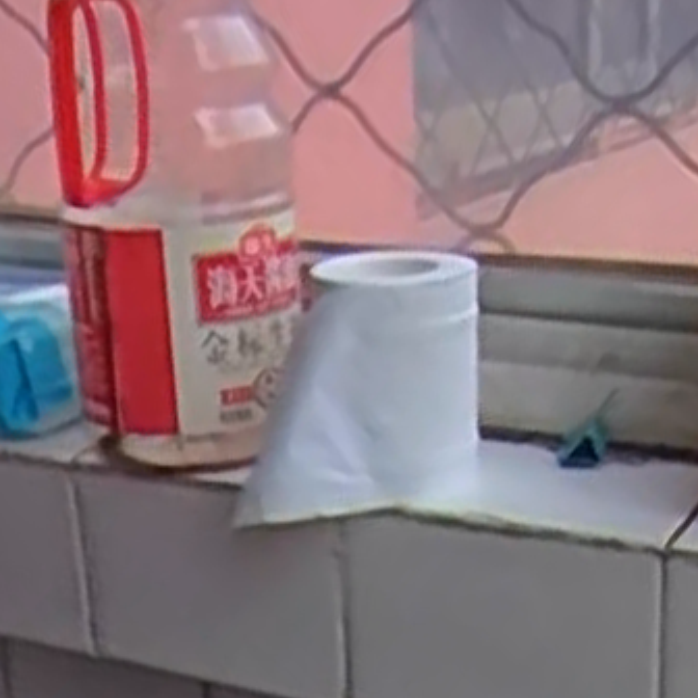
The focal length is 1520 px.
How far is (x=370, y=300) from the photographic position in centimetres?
64.4

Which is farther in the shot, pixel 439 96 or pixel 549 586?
pixel 439 96

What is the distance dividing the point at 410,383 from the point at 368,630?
120 mm

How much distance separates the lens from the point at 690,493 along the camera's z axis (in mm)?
647

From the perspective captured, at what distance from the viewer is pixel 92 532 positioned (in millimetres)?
760

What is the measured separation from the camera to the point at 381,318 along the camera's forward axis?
64.6cm

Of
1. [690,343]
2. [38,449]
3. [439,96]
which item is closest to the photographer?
[690,343]

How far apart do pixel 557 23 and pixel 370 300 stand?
176.8 cm

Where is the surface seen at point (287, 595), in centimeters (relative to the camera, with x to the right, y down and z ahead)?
(-2.9, 11.7, 71.1)

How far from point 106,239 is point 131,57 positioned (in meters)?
0.083

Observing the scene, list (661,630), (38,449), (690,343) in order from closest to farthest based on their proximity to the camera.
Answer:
(661,630)
(690,343)
(38,449)

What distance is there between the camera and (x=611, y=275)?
74.5 centimetres

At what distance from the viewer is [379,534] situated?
673 mm

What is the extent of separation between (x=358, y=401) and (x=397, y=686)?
0.140 meters

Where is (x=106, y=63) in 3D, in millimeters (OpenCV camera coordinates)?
(-111, -130, 715)

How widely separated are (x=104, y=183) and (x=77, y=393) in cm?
11.7

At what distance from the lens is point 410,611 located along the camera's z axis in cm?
67.3

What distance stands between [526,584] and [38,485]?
0.886 feet

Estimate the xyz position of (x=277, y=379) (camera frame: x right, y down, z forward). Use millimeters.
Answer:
(-33, 14, 705)

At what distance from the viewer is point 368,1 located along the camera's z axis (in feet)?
2.864

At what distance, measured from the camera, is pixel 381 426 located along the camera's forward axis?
657 millimetres

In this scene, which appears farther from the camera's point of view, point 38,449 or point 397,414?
point 38,449
